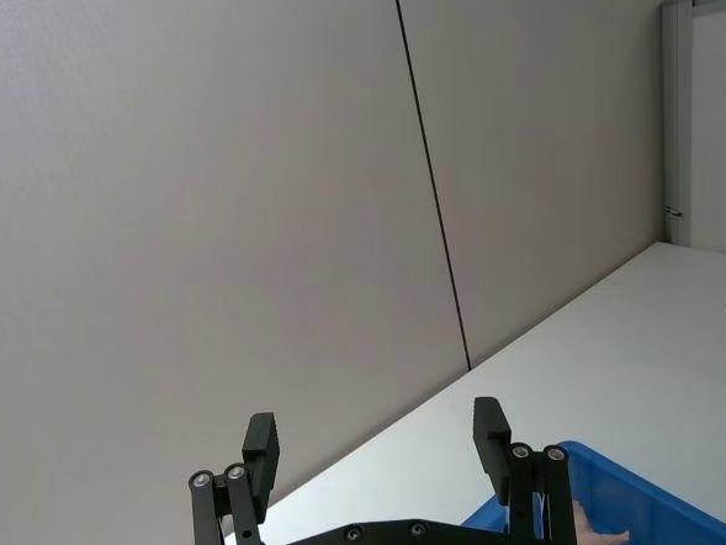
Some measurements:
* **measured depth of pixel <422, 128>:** 50.2 centimetres
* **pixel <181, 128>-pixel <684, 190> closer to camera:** pixel <181, 128>
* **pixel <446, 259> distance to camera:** 55.9 centimetres
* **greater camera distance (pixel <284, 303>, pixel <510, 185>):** pixel <510, 185>
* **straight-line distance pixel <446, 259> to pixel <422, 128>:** 15.0 centimetres
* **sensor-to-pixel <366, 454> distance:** 51.8 centimetres
